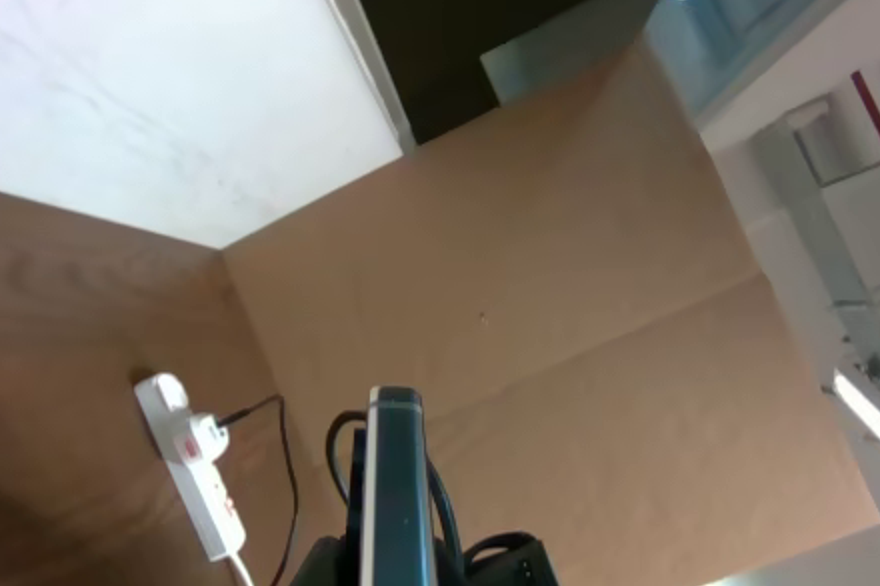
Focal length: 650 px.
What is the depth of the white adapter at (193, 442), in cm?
70.5
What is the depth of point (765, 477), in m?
0.959
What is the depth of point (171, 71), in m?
0.539
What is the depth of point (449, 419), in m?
1.047
